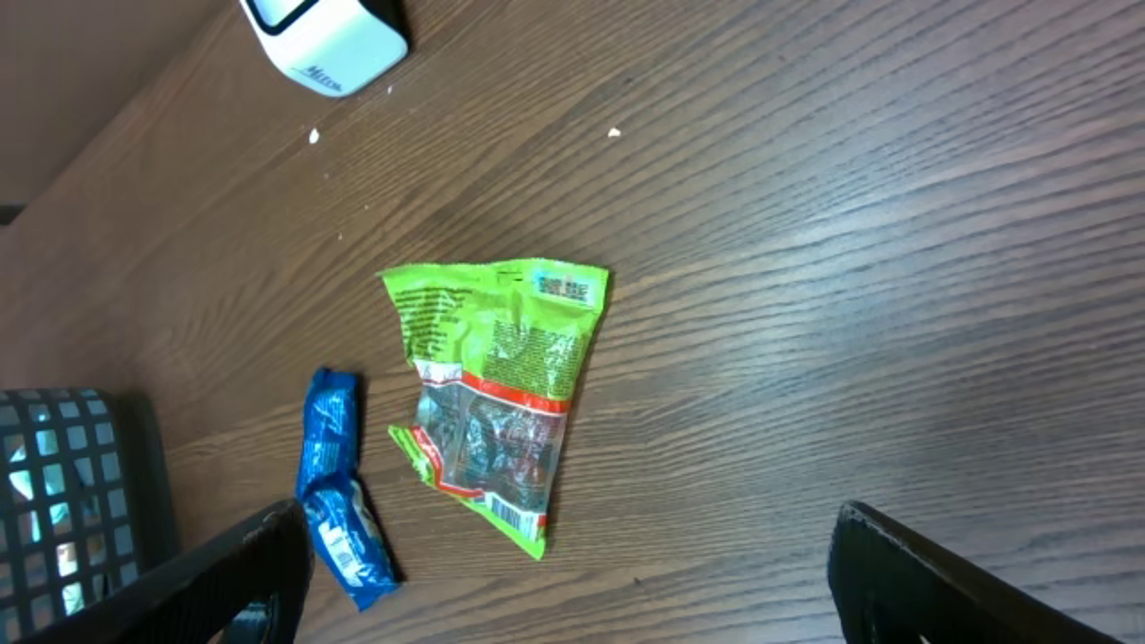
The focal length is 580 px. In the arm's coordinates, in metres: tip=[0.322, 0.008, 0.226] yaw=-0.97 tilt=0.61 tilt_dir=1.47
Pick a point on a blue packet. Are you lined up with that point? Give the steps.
Blue packet: at (328, 491)
Where the gripper would land if lowered vertically: (784, 366)
Offset right in the picture ~ -0.327 m
Offset up in the picture ~ -0.116 m
Picture right, in the arm's axes = (cos(yaw), sin(yaw)) = (cos(-0.97), sin(-0.97)) = (0.565, -0.825)
Picture up, in the arm's axes = (-sin(yaw), cos(yaw)) = (0.825, 0.565)
Move = offset right * picture right + offset up * picture up = -0.327 * (0.565, -0.825) + (-0.116) * (0.825, 0.565) = (-0.280, 0.204) m
New position = tip + move = (0.322, 0.008) + (-0.280, 0.204) = (0.042, 0.212) m
Distance to move = sqrt((-0.280)**2 + 0.204**2) = 0.346 m
Lined up (within 0.02 m)? 0.346 >= 0.02, so no
